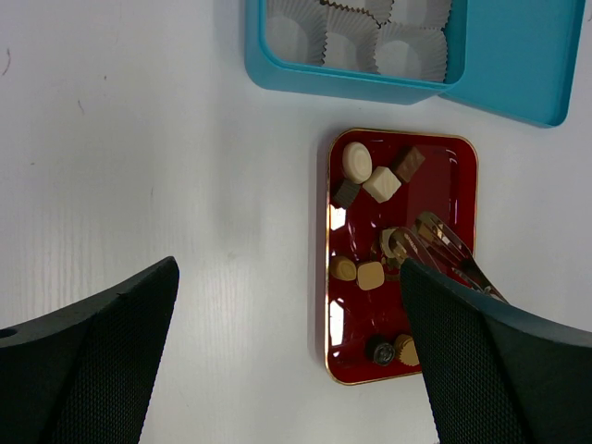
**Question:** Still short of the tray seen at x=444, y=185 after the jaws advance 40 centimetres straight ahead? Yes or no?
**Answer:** no

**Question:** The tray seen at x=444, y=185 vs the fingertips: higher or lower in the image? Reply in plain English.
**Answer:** In the image, the tray seen at x=444, y=185 appears higher than the fingertips.

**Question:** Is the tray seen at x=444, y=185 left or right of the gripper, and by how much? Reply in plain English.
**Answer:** Approximately 16.0 centimetres right.

